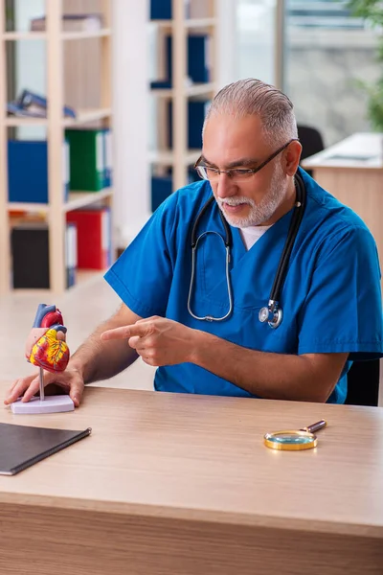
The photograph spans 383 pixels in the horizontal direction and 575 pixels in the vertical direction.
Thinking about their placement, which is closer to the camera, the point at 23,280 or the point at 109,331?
the point at 109,331

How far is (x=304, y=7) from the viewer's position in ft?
25.5

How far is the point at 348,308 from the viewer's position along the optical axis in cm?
192

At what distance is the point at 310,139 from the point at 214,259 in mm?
3164

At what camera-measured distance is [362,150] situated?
5.29 meters

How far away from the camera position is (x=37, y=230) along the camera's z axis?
5.39 m

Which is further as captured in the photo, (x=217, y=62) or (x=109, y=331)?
(x=217, y=62)

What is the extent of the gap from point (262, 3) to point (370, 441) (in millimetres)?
6648

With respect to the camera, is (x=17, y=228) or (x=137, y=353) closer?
(x=137, y=353)

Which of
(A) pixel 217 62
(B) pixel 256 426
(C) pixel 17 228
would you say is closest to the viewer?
(B) pixel 256 426

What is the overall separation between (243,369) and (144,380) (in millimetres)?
2114

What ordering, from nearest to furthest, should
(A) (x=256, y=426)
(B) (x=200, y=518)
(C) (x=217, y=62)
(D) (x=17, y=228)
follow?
(B) (x=200, y=518)
(A) (x=256, y=426)
(D) (x=17, y=228)
(C) (x=217, y=62)

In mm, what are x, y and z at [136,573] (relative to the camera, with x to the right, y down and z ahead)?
(-81, 421, 1543)

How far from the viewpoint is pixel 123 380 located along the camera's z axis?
13.2 ft

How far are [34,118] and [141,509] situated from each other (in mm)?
4122

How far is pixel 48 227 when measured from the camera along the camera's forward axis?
5.41 m

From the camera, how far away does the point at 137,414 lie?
5.73ft

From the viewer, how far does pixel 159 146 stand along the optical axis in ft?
23.7

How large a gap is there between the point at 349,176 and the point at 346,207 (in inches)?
106

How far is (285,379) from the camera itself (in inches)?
75.1

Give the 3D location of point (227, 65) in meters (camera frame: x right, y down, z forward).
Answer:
(0.27, -1.66, 7.86)

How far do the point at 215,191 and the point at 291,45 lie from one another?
244 inches

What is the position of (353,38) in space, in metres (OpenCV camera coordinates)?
(1.19, -1.82, 7.65)
